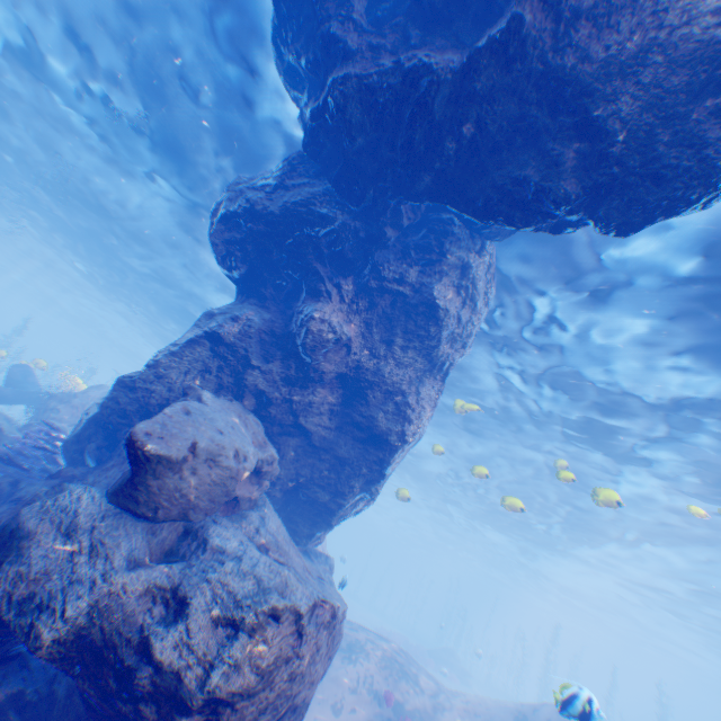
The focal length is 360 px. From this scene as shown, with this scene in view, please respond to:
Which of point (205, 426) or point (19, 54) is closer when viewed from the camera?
point (205, 426)

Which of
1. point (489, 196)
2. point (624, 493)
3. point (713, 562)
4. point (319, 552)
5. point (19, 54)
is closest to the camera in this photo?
point (489, 196)

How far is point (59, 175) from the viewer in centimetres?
1845

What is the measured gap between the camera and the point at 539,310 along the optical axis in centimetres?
1142

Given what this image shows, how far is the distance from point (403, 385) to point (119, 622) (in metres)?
6.64

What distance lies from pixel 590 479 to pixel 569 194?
18.4 metres

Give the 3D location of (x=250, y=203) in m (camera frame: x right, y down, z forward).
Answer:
(-2.39, -3.42, 7.84)

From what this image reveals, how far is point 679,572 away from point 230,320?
31882mm

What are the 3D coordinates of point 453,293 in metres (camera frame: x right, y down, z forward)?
(2.29, -1.65, 8.90)

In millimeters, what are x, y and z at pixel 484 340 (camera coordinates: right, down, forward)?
(4759, -754, 13781)

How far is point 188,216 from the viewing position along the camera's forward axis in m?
16.1

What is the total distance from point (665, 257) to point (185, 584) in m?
11.5

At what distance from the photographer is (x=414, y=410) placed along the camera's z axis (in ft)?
29.8

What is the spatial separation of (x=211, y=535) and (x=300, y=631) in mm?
1883

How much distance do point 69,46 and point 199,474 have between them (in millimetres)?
14745

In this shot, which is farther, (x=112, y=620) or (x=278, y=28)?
(x=278, y=28)

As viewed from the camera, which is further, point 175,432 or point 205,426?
point 205,426

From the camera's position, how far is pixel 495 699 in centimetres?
1214

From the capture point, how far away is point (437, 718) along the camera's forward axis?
1086 centimetres

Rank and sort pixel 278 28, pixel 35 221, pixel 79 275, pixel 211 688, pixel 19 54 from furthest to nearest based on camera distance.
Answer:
pixel 79 275
pixel 35 221
pixel 19 54
pixel 278 28
pixel 211 688

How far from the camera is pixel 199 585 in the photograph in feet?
15.1

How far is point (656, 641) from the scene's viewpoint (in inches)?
1761

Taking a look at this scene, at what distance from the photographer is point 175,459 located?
5109mm
